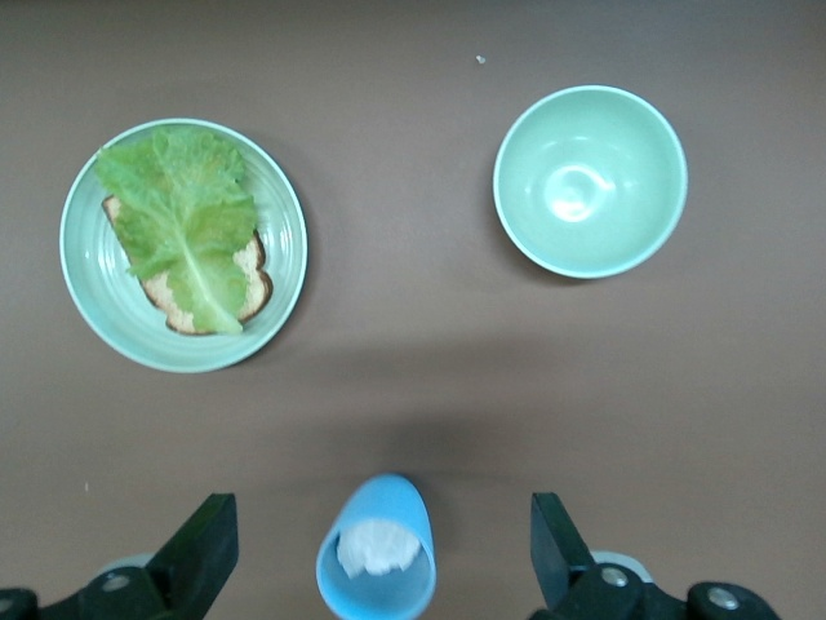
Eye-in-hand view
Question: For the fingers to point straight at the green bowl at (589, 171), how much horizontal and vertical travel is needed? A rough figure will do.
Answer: 144 mm to the right, then 155 mm up

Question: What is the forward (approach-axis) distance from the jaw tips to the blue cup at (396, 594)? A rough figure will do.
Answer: Roughly 187 mm

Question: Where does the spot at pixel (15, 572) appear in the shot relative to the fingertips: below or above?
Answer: Below

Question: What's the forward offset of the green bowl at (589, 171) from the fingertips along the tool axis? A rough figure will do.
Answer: Roughly 240 mm

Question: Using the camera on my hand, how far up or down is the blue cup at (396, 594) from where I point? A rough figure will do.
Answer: 160 mm down

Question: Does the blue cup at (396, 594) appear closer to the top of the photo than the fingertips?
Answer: No

